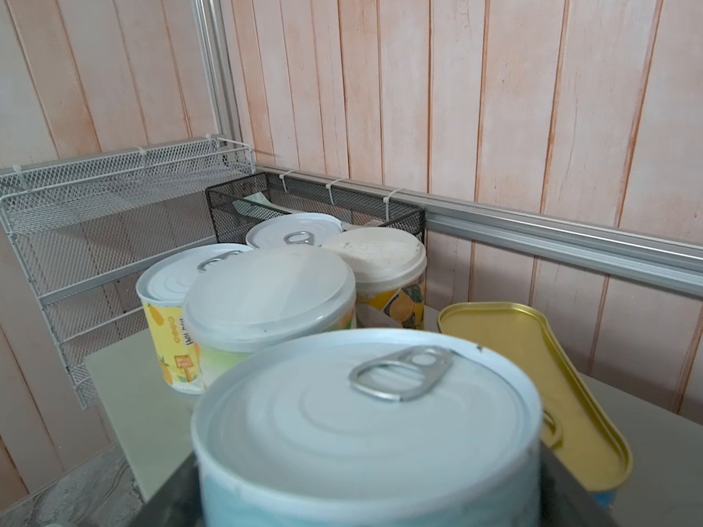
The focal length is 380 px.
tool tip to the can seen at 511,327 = 121 mm
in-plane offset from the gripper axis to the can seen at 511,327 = 76 mm to the right, 36 mm down
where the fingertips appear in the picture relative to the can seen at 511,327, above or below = below
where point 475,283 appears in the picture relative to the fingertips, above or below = above
